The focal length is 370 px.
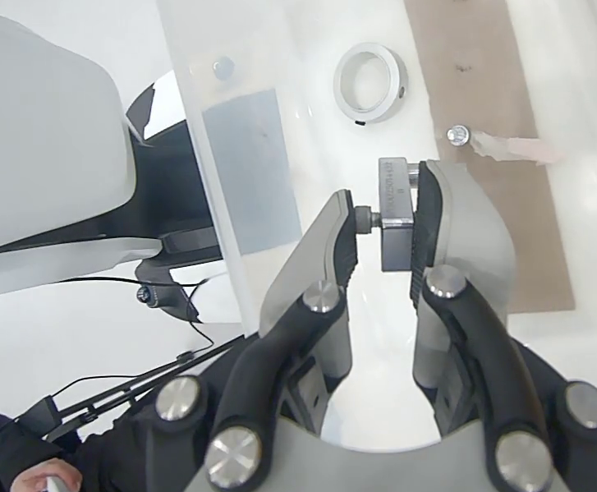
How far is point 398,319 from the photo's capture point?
0.859 ft

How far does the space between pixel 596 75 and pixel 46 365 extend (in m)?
2.165

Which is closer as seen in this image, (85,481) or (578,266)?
(578,266)

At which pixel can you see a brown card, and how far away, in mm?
[485,106], 197 mm

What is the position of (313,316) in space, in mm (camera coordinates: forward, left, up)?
(84, -4, -15)

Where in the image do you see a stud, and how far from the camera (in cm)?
(394, 221), 11.2 cm

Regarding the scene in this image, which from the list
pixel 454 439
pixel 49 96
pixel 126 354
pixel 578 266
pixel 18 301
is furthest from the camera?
pixel 18 301

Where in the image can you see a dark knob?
(219, 66)

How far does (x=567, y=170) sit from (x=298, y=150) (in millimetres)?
190

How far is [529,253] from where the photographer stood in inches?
7.78

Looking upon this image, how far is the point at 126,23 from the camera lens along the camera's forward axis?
1379 millimetres

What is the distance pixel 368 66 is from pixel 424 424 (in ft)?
0.830

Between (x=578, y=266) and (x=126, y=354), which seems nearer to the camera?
(x=578, y=266)

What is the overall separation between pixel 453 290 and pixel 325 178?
0.208m

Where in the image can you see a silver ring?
[368, 86]

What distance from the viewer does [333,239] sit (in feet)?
0.342

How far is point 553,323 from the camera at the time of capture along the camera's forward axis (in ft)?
0.647

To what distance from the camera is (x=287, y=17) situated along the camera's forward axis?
265 millimetres

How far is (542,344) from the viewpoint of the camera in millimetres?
203

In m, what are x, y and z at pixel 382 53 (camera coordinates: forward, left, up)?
(0.221, -0.054, 0.127)

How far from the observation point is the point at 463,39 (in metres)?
0.195

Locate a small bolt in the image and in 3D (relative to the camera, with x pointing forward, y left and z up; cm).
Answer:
(458,133), at (20.4, -9.8, 6.9)
